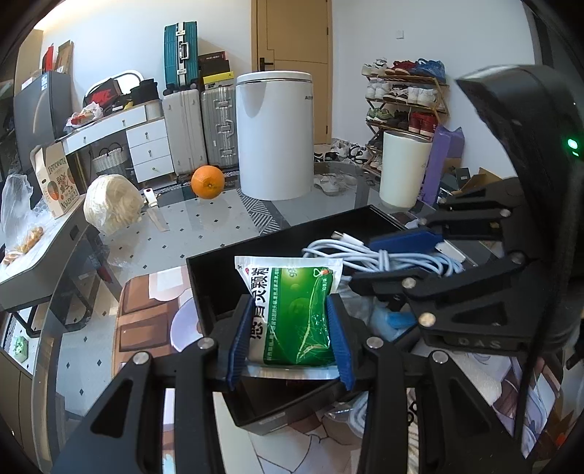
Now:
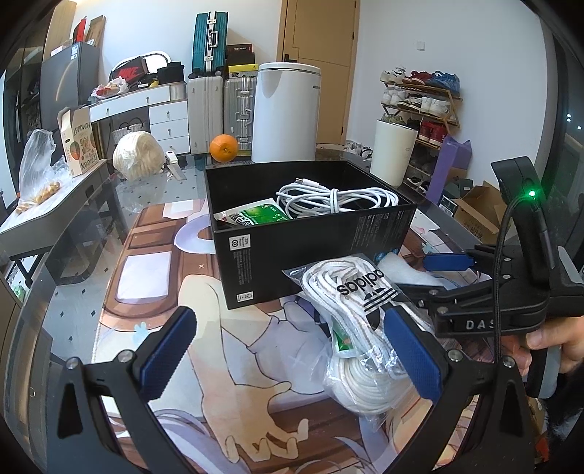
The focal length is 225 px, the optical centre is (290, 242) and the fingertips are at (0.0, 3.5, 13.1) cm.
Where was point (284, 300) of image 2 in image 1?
[321, 413]
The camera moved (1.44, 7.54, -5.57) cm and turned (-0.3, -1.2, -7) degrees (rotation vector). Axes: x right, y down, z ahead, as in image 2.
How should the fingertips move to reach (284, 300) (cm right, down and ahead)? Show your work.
Same point in image 1: (321, 413)
Lens distortion: too large to triangulate
Depth ≈ 18.0 cm
Right of the camera ≈ -0.6 cm
Down from the camera ≈ 4.8 cm
From the fingertips = (right, down, depth) - fingertips = (-0.6, 4.8, 18.0) - (0.0, 3.5, 13.1) = (-0.6, 1.3, 4.9) cm
Would closing now pinch that exact spot? no
